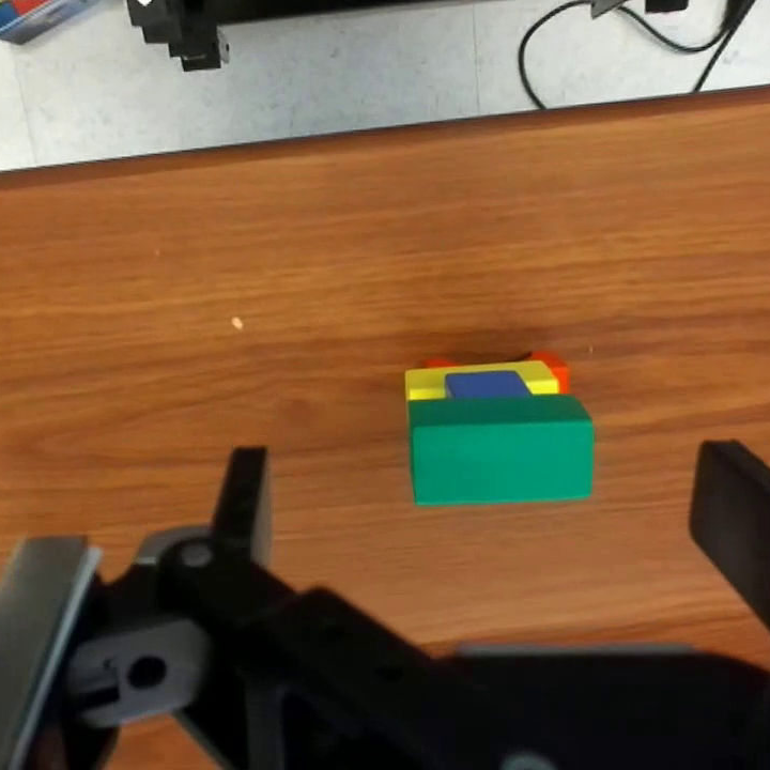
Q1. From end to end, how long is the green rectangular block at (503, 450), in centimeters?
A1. It's 6.1 centimeters long.

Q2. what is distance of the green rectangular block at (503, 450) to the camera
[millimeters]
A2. 265 millimeters or so.

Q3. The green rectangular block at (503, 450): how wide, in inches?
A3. Probably around 1.5 inches.

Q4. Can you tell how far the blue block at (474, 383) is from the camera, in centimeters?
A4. 31.4 centimeters.

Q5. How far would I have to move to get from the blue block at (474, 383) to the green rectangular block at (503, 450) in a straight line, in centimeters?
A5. Looks like 5.4 centimeters.

